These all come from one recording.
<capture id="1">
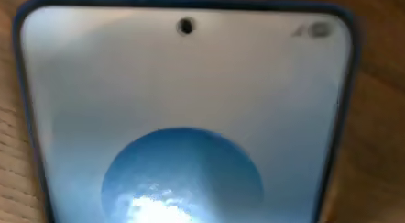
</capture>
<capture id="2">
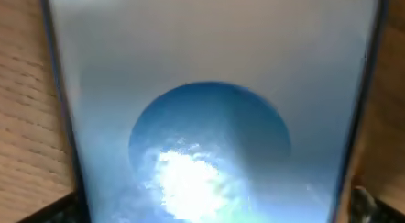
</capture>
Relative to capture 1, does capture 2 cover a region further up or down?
down
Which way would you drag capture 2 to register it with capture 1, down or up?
down
